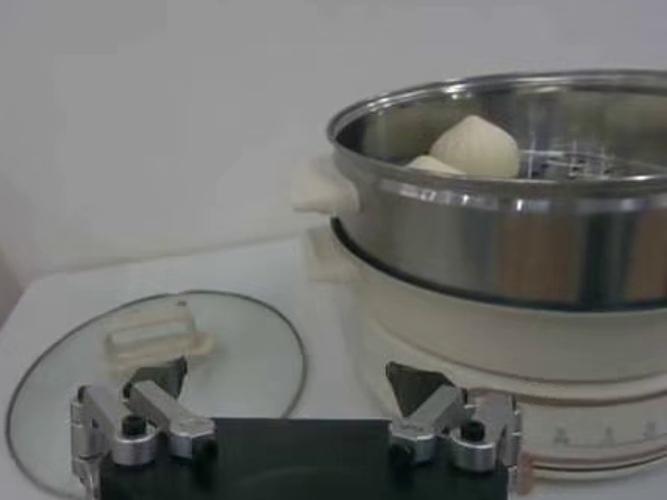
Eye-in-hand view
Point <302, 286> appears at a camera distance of 61.3 cm.
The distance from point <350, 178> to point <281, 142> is 34.6 cm.
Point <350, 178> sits 34.9 cm from the camera.
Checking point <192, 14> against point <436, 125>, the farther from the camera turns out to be point <192, 14>.
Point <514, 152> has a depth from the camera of 46.9 cm.
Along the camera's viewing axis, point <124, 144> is 63.6 cm out.
